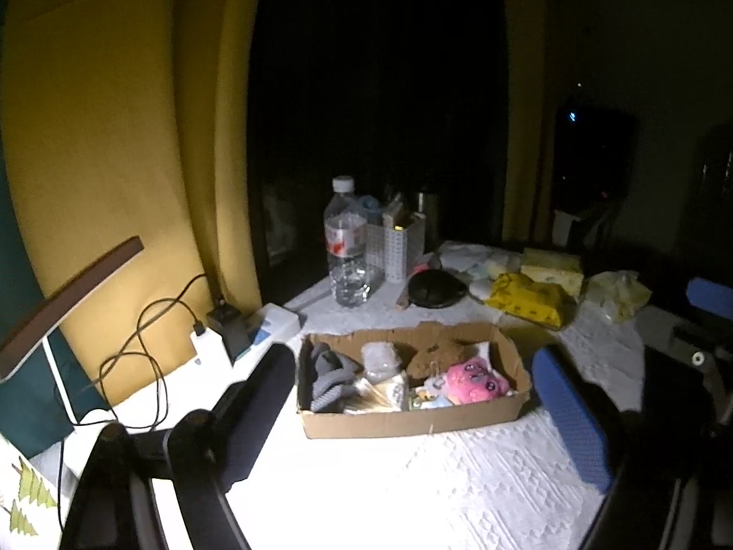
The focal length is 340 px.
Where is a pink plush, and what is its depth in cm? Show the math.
Position in the image: (470, 381)
Edge pixels: (445, 385), (499, 375)
Apparent span = √((499 − 445)² + (385 − 375)²) = 55 px
Real span ≈ 6.6 cm
Distance = focal length × real span ÷ apparent span = 340 × 6.6 ÷ 55 = 40.8 cm
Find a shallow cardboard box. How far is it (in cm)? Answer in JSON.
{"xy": [504, 409], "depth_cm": 35.0}
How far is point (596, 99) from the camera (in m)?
1.68
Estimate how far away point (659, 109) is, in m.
1.49
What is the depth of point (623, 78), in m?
1.54
